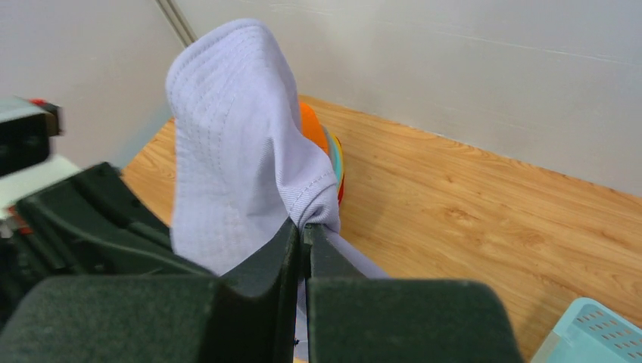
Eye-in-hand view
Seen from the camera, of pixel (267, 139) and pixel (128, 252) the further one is pixel (128, 252).
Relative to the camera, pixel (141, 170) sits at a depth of 79.4 centimetres.
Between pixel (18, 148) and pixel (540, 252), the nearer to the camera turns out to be pixel (18, 148).
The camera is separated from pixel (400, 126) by 69.5 centimetres.
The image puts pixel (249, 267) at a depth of 8.6 centimetres.
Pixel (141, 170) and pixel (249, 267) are 82.2 centimetres apart.
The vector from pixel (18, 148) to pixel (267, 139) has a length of 17.1 centimetres.
